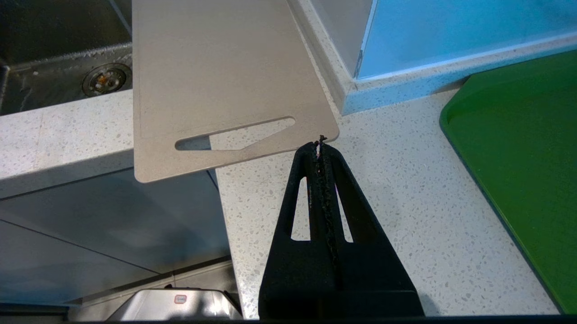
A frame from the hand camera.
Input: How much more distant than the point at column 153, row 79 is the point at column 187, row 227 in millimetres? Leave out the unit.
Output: 268
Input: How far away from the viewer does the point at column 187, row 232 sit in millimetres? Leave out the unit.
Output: 702
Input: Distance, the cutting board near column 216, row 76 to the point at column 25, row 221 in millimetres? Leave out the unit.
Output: 365
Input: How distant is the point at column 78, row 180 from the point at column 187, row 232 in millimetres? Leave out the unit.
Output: 353
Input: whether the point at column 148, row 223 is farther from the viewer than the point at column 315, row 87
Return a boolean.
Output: true
